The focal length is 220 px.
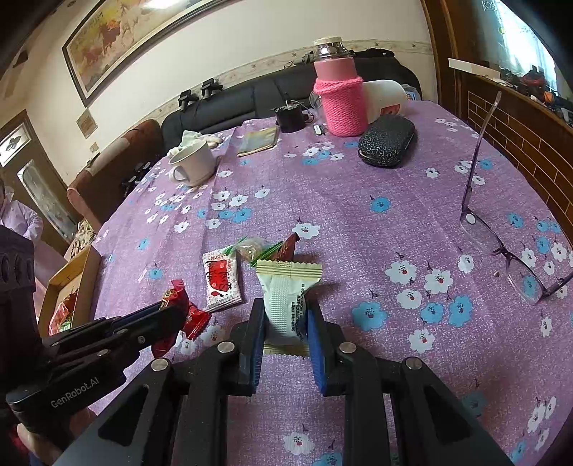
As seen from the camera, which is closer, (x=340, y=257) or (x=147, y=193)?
(x=340, y=257)

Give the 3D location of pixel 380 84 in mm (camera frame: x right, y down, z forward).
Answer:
(185, -310, 302)

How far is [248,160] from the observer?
1.244 feet

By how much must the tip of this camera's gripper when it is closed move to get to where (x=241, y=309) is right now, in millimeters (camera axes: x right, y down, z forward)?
(-38, 18, 57)

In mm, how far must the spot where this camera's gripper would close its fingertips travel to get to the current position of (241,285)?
85

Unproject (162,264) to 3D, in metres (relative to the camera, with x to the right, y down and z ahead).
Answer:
(-0.157, 0.023, 0.257)

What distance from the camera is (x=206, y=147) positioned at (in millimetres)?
360

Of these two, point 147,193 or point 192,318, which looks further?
point 147,193

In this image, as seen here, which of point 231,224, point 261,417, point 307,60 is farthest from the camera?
point 307,60

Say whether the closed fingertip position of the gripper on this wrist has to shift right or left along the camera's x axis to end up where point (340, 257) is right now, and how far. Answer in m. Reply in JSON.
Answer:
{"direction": "right", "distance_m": 0.050}

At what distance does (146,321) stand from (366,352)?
12.7 cm

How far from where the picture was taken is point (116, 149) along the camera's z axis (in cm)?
110.6

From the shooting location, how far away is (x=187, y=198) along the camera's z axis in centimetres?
35.5

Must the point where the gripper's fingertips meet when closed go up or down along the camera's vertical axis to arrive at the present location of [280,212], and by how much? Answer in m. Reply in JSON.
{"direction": "up", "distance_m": 0.077}

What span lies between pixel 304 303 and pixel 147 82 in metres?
2.117

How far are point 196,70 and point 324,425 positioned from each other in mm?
1922

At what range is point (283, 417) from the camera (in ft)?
0.384

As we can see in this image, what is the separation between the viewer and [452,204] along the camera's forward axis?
181 millimetres

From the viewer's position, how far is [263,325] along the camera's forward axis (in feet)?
0.321

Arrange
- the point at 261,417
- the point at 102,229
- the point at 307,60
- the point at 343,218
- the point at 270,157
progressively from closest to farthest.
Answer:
the point at 261,417 < the point at 343,218 < the point at 270,157 < the point at 102,229 < the point at 307,60

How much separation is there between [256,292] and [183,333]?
84mm

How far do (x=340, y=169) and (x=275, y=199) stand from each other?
96 mm

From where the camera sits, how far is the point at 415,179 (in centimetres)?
22.2

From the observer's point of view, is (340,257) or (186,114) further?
(186,114)

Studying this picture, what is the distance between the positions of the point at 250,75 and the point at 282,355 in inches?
67.17

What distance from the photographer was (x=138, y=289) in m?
0.243

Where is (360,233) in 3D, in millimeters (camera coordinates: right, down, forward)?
(73, -13, 199)
